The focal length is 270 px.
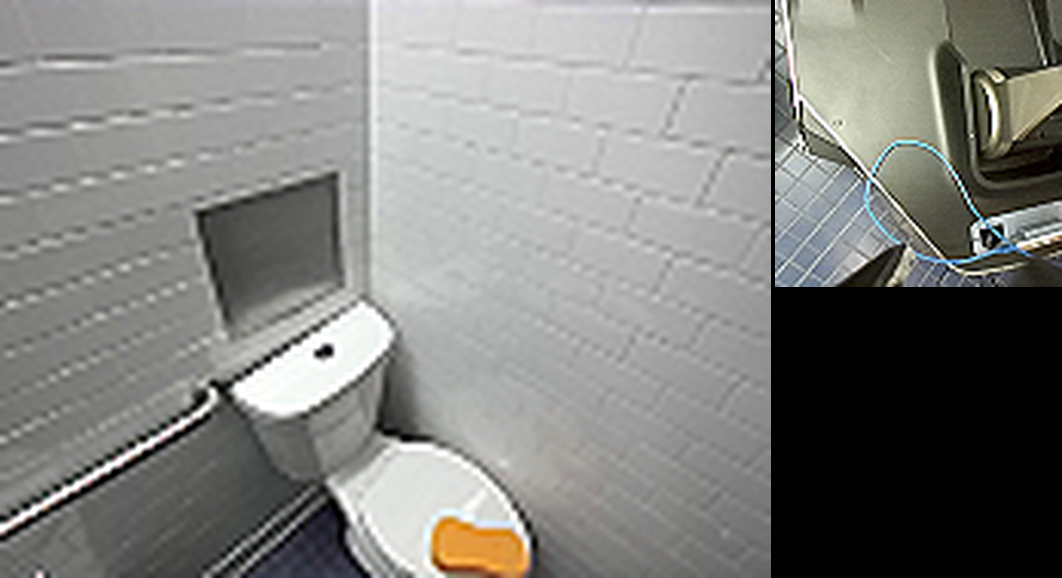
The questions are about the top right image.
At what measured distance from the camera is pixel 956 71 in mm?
383

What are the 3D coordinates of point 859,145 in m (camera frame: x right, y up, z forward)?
(-0.079, -0.002, 0.377)

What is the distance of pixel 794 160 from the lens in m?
0.66

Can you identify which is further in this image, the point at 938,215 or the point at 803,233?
the point at 803,233

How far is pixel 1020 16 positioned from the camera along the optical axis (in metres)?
0.49

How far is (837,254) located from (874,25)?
55.0 cm

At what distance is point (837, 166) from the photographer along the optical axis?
683mm

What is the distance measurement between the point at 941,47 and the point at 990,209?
0.26 meters

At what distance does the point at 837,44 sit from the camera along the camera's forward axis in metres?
0.38

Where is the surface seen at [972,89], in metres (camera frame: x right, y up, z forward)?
(0.075, 0.075, 0.380)

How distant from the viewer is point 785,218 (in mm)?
663

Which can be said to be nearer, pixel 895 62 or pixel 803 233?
pixel 895 62

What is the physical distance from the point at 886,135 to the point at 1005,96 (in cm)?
16.8

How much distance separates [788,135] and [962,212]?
1.504 ft

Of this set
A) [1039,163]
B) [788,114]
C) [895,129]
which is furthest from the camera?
[788,114]

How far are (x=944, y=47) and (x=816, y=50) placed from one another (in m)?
0.18

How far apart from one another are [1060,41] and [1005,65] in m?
0.11

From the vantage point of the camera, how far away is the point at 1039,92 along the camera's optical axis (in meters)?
0.29

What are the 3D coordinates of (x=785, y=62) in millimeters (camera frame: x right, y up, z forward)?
(-296, 181, 648)

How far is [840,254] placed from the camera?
69.4cm

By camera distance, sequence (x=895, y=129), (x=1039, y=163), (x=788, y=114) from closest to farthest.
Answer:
1. (x=895, y=129)
2. (x=1039, y=163)
3. (x=788, y=114)

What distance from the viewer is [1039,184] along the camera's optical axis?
0.43m

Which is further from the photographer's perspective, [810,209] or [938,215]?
[810,209]
